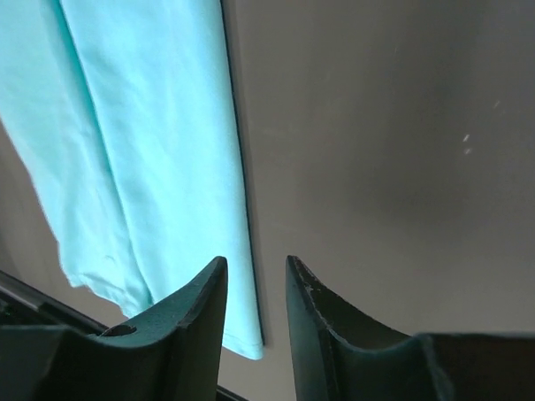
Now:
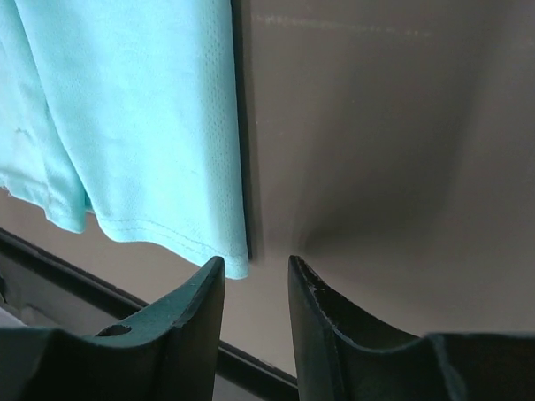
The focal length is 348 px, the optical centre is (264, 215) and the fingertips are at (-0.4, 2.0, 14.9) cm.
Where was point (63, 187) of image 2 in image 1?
[136, 294]
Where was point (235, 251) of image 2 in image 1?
[254, 341]
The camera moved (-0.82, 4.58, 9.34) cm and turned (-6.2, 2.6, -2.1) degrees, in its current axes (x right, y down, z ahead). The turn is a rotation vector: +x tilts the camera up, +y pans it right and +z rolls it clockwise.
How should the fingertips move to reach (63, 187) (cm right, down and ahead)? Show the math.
In image 1: (136, 294)
Lens distortion: small
Without the rotation = (136, 294) rotated by (6.2, -2.6, 2.1) degrees = (118, 251)
Shift in y = 251 - 187 = 64 px
Pixels from centre = 251 - 215 = 36 px
Depth = (focal length · move down - pixels from centre · move ahead) / shift = (348 · 4.58 - 36 · 9.34) / 64 = (1593.84 - 336.24) / 64 = 1257.6 / 64 = 19.6 cm
Right of the camera = (x - centre x) · depth / focal length = (63 - 264) · 19.6 / 348 = -11.3 cm
Down from the camera = (y - centre y) · depth / focal length = (187 - 215) · 19.6 / 348 = -1.6 cm
Offset = (right, down, depth) - fingertips = (-11.3, -1.6, 19.6) - (-0.4, 2.0, 14.9) = (-10.9, -3.6, 4.7) cm
Between the fingers? no
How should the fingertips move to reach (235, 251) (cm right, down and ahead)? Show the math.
In image 1: (254, 341)
Lens distortion: small
Without the rotation = (254, 341) rotated by (6.2, -2.6, 2.1) degrees = (235, 299)
Shift in y = 299 - 251 = 48 px
Pixels from centre = 299 - 215 = 84 px
Depth = (focal length · move down - pixels from centre · move ahead) / shift = (348 · 4.58 - 84 · 9.34) / 48 = (1593.84 - 784.56) / 48 = 809.28 / 48 = 16.9 cm
Right of the camera = (x - centre x) · depth / focal length = (235 - 264) · 16.9 / 348 = -1.4 cm
Down from the camera = (y - centre y) · depth / focal length = (251 - 215) · 16.9 / 348 = 1.7 cm
Offset = (right, down, depth) - fingertips = (-1.4, 1.7, 16.9) - (-0.4, 2.0, 14.9) = (-1.0, -0.3, 2.0) cm
Between the fingers? maybe
